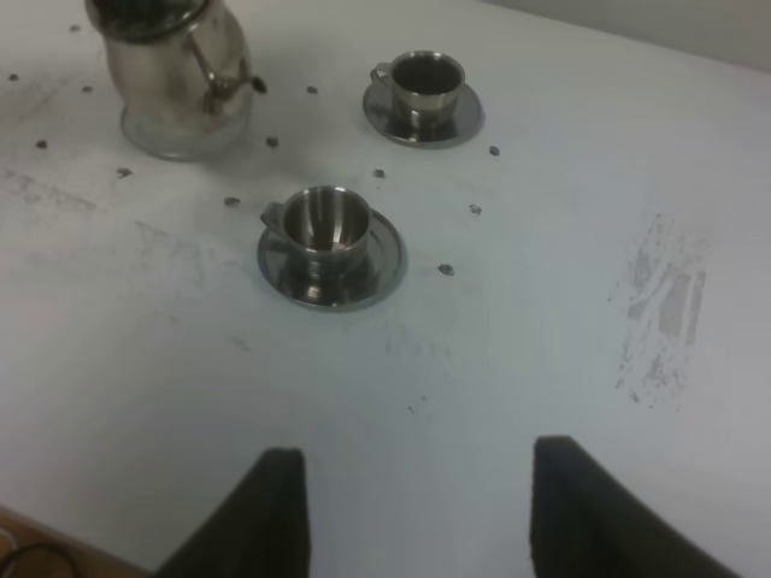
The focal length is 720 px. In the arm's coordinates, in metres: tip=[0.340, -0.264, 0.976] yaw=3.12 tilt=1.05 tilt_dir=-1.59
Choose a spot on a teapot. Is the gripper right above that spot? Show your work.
Teapot: at (182, 71)
Going straight down, the gripper lands: below the image
Error right in the image ≈ -0.129 m
Error up in the image ≈ 0.345 m
Image right, in the arm's axes = (cos(yaw), sin(yaw)) = (cos(3.12), sin(3.12)) = (-1.000, 0.022)
Image up, in the arm's axes = (-sin(yaw), cos(yaw)) = (-0.022, -1.000)
Move = error right × image right + error up × image up = -0.129 × (-1.000, 0.022) + 0.345 × (-0.022, -1.000) = (0.121, -0.348) m
Target = tip + move = (0.340, -0.264) + (0.121, -0.348) = (0.461, -0.612) m
Length of the move = √(0.121² + (-0.348)²) = 0.368 m
Lined up (within 0.02 m)? 0.368 ≥ 0.02, so no
